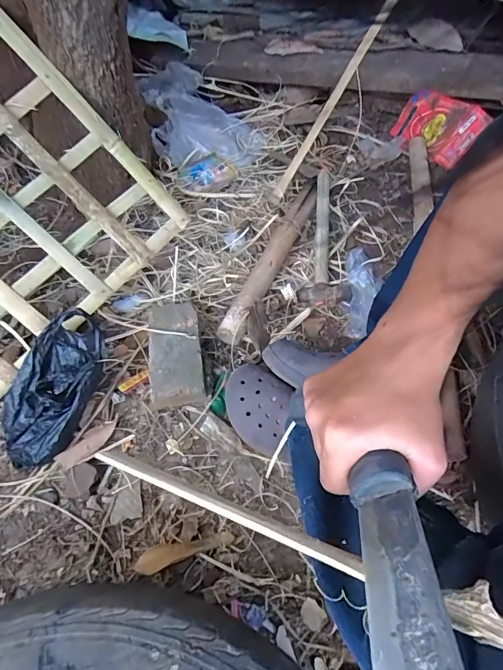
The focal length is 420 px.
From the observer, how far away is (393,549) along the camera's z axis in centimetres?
21.9

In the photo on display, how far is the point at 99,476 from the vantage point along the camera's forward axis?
0.617m

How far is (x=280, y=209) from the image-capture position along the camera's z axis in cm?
90.0

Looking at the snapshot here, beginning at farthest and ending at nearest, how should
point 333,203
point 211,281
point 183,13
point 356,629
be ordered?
point 183,13 → point 333,203 → point 211,281 → point 356,629

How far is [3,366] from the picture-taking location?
0.679 meters

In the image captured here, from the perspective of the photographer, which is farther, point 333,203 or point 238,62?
point 238,62

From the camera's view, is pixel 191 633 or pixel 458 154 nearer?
pixel 191 633

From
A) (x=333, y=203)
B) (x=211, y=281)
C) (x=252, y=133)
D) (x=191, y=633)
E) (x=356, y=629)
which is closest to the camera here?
(x=356, y=629)

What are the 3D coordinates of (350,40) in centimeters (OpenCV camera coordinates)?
(26.2, -78.5, 109.2)

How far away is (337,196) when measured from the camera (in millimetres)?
938

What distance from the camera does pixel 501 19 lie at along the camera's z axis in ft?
3.069

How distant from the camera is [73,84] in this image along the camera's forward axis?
0.690m

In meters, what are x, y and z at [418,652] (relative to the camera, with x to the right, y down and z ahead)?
(0.069, 0.131, 0.179)

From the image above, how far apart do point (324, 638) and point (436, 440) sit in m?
0.399

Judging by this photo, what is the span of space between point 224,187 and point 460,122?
22.41 inches

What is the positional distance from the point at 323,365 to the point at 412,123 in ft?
2.422

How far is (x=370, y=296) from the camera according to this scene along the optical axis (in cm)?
76.3

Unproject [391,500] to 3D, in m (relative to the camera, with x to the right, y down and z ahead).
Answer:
(0.079, 0.094, 0.242)

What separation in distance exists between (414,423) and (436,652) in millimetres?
115

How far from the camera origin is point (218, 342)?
0.760 m

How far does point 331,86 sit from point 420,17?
0.824 ft

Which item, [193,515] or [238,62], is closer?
[193,515]

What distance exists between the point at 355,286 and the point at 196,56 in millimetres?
846
